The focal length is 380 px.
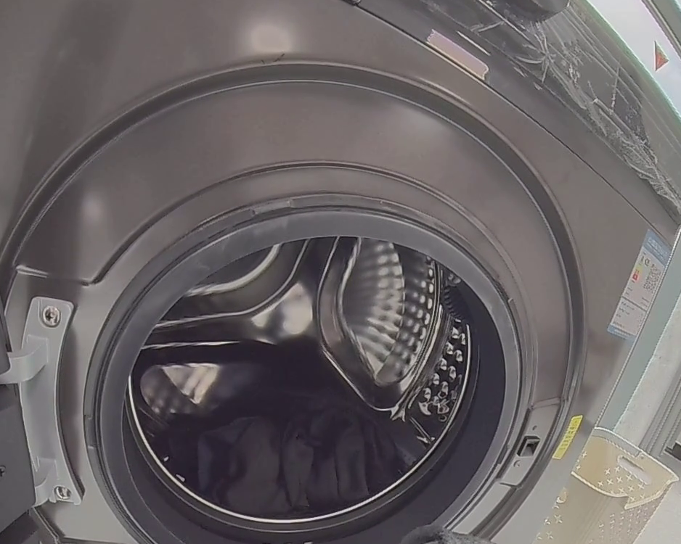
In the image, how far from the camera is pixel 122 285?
0.197m

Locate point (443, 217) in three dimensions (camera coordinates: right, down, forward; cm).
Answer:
(6.4, -3.6, 23.7)

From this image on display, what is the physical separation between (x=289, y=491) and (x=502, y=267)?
31.3cm

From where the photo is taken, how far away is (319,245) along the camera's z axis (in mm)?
510

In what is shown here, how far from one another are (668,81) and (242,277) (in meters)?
1.932

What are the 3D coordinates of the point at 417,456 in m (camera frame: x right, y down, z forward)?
(0.077, 0.203, 0.379)

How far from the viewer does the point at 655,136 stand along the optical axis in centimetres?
25.3

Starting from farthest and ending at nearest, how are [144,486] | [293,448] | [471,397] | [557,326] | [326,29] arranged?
[293,448]
[471,397]
[557,326]
[144,486]
[326,29]

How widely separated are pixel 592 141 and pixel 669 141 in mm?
117

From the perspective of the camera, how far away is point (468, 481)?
11.56 inches

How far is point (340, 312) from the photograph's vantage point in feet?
1.726

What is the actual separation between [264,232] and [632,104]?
29.4 centimetres

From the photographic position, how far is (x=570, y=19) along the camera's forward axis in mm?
215

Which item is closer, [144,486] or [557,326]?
[144,486]

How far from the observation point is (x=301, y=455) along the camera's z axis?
393mm

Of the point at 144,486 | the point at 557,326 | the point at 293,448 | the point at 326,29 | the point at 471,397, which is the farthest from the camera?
the point at 293,448

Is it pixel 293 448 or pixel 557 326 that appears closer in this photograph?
pixel 557 326

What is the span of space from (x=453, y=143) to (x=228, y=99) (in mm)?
128

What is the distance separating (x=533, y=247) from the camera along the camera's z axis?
0.257 m

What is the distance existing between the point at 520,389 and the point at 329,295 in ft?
0.967

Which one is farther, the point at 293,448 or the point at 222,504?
the point at 293,448

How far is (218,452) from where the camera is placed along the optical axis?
399 millimetres

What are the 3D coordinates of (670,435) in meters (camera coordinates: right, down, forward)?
(1.771, 0.849, 1.391)
